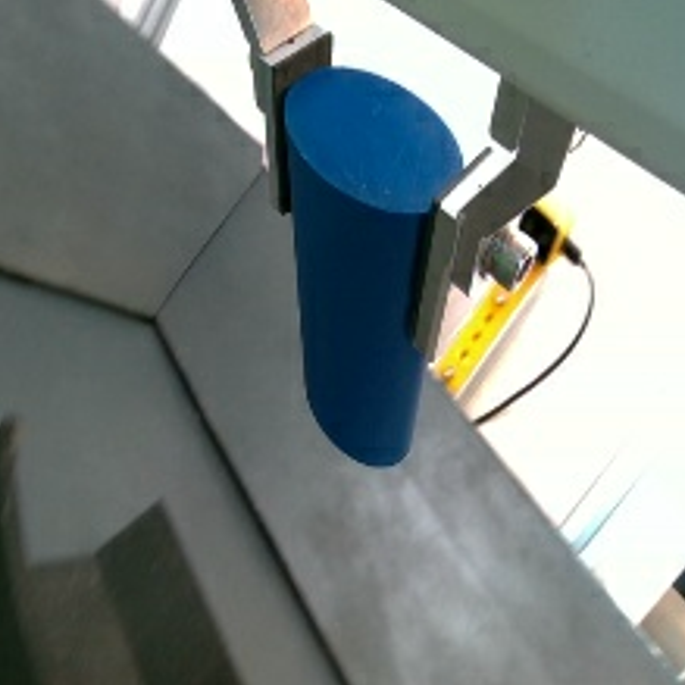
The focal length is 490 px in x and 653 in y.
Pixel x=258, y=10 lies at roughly 4.9 in from the camera.
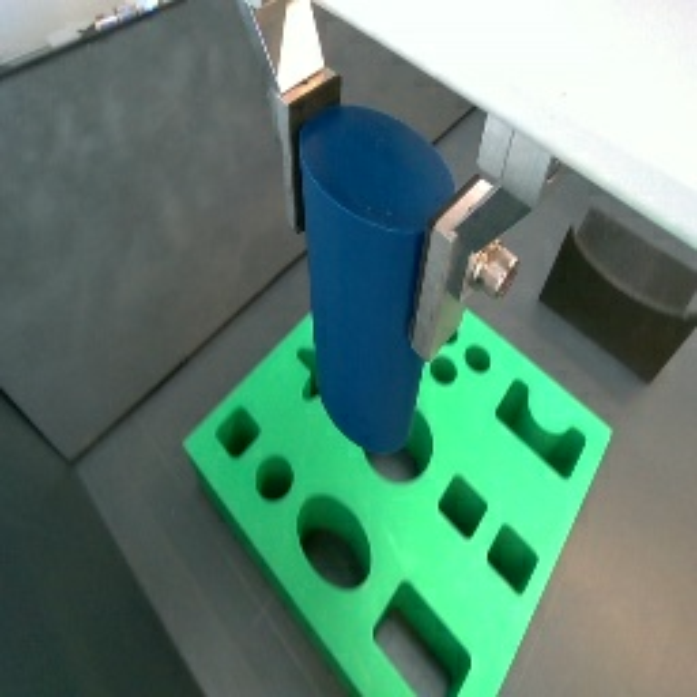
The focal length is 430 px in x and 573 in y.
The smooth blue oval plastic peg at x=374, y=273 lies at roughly 5.1 in from the camera.
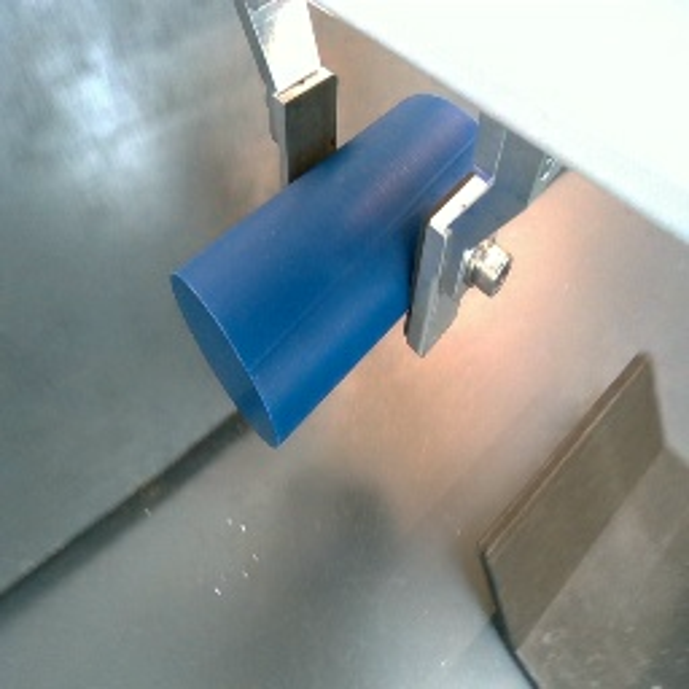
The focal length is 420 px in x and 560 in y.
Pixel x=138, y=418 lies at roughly 8.3 in from the camera.
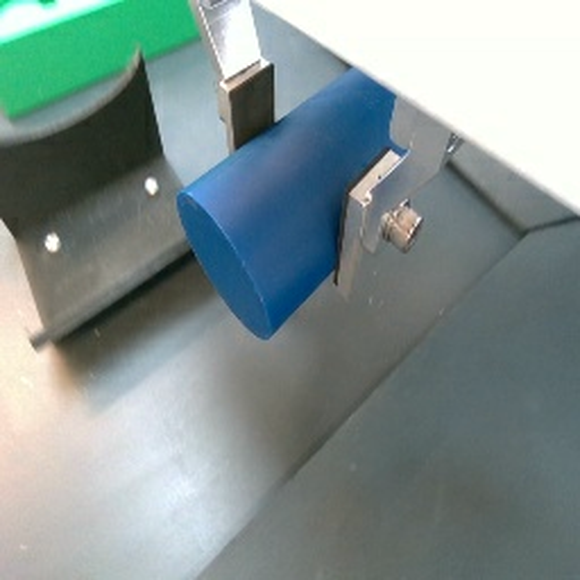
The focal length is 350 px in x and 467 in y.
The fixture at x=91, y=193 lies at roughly 10.7 in from the camera.
